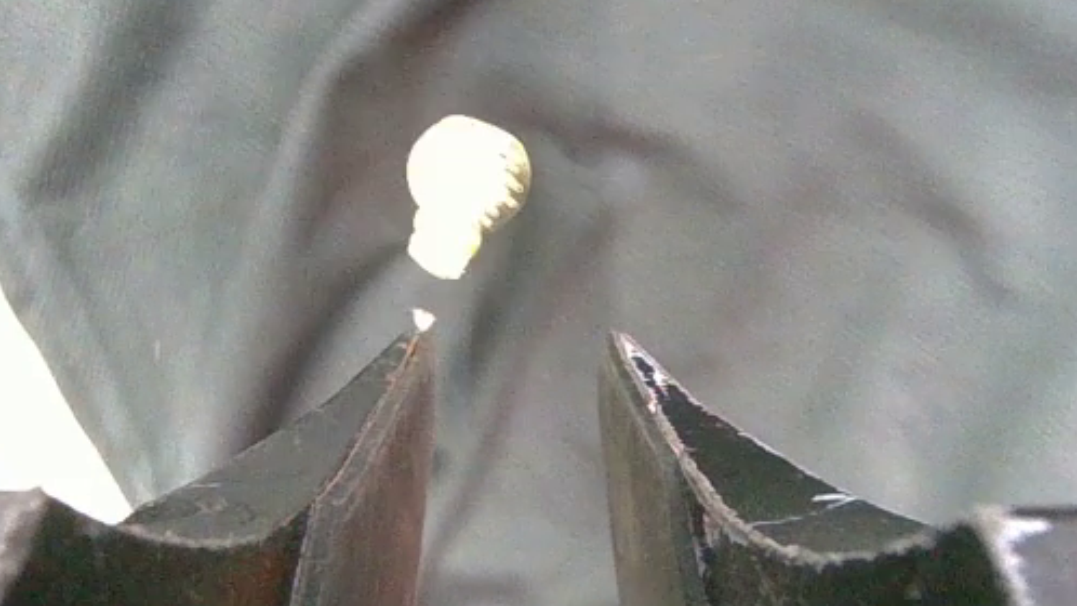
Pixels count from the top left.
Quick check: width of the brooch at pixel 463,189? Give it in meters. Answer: 0.031 m.
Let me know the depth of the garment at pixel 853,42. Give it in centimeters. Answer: 16.2 cm.
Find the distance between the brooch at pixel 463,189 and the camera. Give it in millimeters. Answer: 173 mm.
